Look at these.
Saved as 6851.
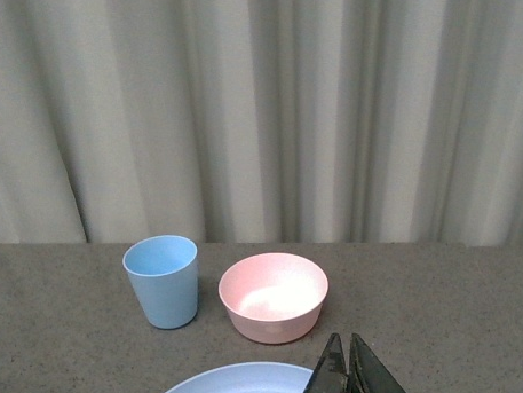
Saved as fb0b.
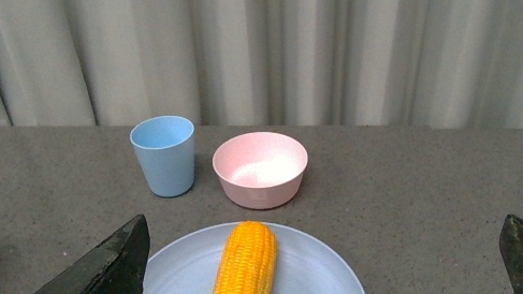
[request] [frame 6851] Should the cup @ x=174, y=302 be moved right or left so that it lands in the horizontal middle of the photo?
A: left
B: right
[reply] B
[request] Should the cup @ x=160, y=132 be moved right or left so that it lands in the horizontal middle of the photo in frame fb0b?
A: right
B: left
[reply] A
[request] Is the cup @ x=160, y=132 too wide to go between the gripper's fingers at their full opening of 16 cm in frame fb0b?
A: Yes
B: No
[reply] B
